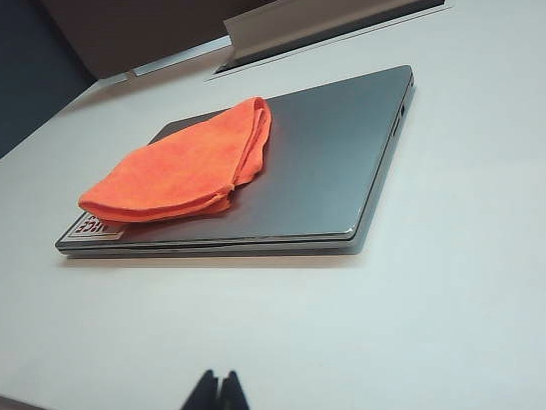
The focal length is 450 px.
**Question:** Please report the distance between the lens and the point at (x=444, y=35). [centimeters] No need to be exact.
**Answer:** Roughly 51 cm from the viewpoint.

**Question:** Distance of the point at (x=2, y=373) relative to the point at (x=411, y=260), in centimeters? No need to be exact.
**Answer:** Best guess: 31 cm.

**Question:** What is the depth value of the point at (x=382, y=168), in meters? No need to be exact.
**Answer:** Somewhere near 0.34 m.

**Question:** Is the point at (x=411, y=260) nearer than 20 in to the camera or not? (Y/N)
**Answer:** Y.

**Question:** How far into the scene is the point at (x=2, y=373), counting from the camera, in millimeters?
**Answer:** It's about 342 mm away.

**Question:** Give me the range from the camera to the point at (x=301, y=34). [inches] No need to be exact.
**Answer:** Depth: 30 in.

